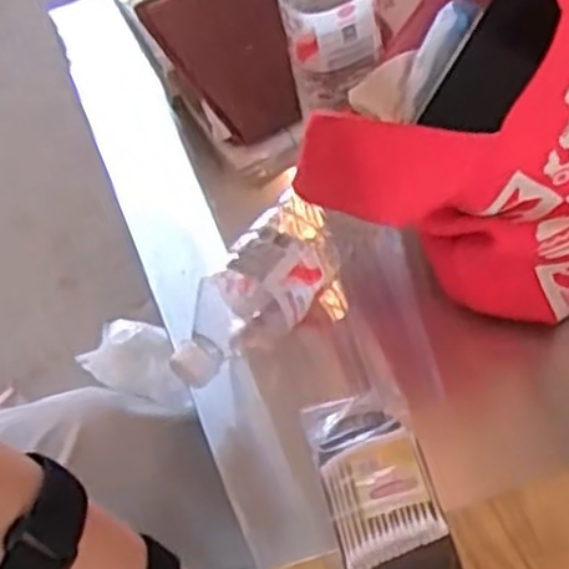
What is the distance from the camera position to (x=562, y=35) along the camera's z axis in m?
0.57

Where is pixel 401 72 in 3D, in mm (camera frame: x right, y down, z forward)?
(84, -147, 677)

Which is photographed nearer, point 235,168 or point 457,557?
point 457,557

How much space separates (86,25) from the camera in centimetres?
100.5

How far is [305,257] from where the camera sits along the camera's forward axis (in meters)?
0.65

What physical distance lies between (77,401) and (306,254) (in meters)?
0.20

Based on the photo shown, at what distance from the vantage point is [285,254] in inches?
25.27

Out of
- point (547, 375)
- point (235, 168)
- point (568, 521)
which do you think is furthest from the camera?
point (235, 168)

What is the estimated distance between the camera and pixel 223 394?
646 millimetres

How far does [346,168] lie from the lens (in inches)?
22.68

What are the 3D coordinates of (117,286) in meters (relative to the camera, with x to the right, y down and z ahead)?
(-0.243, 0.008, 1.407)

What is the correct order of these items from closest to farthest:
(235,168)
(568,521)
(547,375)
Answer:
1. (568,521)
2. (547,375)
3. (235,168)

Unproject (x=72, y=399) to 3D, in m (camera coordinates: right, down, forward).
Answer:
(-0.153, 0.085, 0.687)

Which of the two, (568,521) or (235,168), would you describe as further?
(235,168)

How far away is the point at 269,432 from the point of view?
0.65 m

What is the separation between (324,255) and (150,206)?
46.3 centimetres

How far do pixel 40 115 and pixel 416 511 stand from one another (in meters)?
1.33

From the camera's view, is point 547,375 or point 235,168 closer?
point 547,375

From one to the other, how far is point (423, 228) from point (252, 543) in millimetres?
245

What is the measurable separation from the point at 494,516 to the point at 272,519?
183 mm

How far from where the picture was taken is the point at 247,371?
0.65 metres

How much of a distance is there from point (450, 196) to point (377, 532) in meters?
0.21

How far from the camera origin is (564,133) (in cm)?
58.0
